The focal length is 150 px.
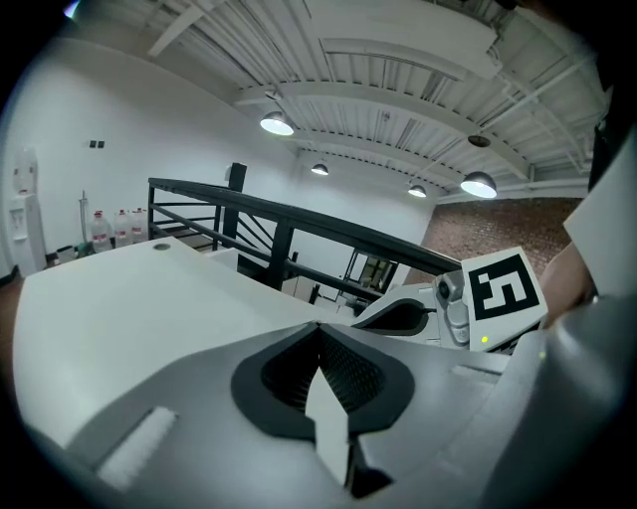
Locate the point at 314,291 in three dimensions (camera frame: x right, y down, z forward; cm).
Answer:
(-18.8, 160.1, 554.4)

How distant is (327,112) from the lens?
8.337ft

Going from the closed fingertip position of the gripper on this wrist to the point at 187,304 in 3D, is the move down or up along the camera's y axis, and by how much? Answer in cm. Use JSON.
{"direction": "down", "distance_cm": 7.1}

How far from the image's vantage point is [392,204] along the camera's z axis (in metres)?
4.998

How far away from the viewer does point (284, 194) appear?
5509mm

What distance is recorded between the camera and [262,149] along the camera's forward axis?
3.603 meters

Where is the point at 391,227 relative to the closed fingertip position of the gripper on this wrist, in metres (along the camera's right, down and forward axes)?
(2.688, -0.891, 5.102)

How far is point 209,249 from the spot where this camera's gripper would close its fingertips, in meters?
2.331

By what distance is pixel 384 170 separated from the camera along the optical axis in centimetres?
475.3

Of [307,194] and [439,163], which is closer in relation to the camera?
[439,163]

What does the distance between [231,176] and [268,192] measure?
307.1cm

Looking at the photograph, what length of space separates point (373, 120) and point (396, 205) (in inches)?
128.60

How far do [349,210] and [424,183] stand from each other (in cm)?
293.6

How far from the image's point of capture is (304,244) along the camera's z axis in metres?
6.017

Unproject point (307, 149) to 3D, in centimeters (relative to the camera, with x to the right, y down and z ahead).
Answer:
(-46.9, -394.6, 524.4)

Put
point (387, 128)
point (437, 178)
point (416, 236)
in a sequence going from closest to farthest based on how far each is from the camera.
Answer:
point (387, 128), point (437, 178), point (416, 236)

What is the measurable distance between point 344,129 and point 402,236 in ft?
13.394

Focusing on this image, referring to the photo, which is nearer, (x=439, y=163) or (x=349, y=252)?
(x=439, y=163)

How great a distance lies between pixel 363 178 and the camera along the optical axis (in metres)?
5.030

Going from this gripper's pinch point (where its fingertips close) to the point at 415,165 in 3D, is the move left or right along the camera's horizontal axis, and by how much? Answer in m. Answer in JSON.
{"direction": "right", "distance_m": 2.420}

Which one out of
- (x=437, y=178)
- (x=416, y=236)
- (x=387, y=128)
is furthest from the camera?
(x=416, y=236)

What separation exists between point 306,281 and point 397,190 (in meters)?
4.603

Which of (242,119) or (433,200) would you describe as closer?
(242,119)

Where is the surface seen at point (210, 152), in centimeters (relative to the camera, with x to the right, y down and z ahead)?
(-220.0, -197.6, 232.5)

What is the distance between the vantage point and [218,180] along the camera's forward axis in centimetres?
280.9

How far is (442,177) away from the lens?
3009 mm

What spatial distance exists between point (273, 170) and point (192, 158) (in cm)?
268.0
